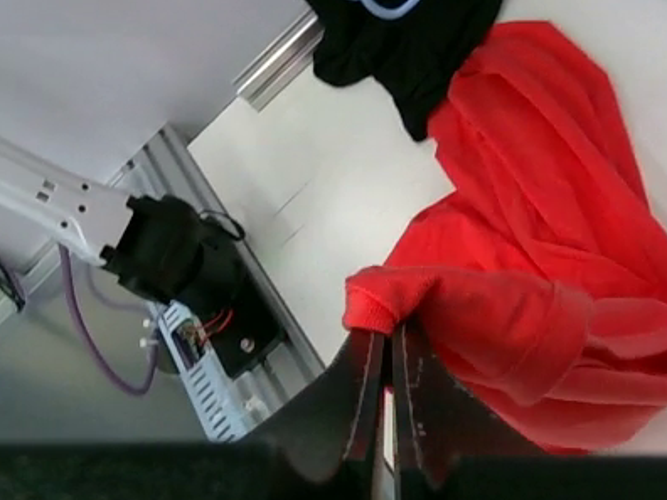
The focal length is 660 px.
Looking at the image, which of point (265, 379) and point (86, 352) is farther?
point (86, 352)

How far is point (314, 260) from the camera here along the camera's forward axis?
0.65 meters

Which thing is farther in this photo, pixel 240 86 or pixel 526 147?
pixel 240 86

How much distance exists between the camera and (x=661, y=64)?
531 millimetres

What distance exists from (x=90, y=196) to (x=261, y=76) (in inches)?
11.65

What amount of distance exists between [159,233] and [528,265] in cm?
31.1

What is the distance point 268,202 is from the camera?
72.3 centimetres

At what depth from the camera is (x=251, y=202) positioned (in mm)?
739

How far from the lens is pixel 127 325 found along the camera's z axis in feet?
2.51

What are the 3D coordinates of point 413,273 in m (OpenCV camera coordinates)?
(0.018, 0.005, 0.143)

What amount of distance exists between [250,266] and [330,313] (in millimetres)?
123

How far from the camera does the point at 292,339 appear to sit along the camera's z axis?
2.038ft

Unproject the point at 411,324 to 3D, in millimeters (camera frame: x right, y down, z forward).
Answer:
(16, 15, 133)

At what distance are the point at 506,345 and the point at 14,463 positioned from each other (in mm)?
135

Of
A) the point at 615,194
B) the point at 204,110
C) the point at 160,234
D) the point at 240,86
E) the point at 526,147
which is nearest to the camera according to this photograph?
the point at 615,194

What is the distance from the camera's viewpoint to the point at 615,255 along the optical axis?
458 mm

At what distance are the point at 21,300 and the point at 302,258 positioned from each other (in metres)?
0.45

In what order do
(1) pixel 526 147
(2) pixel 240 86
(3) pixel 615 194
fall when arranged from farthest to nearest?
(2) pixel 240 86 → (1) pixel 526 147 → (3) pixel 615 194

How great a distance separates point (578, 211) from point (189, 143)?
55.8cm

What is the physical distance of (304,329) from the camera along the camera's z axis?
0.62 meters

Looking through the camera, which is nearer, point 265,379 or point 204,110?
point 265,379

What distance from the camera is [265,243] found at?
698 mm

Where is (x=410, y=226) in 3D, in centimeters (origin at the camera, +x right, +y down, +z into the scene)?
(6.5, -2.0, 54.6)
